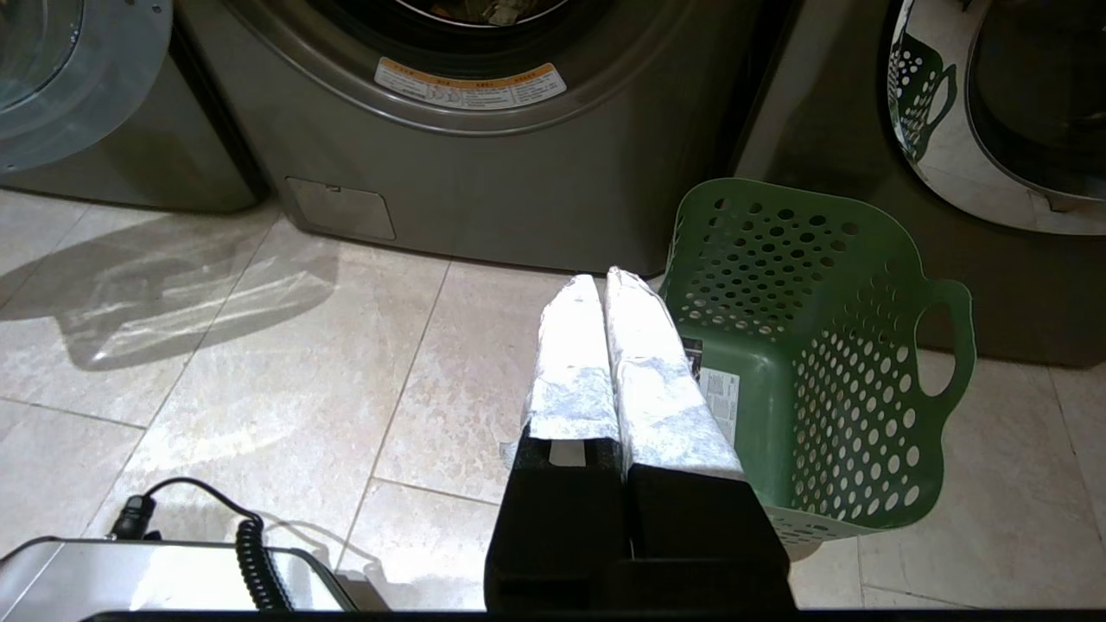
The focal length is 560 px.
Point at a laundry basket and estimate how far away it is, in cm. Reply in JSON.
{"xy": [804, 346], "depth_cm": 83.8}
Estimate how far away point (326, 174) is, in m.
0.848
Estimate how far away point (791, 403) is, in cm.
84.7
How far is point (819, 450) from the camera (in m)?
0.742
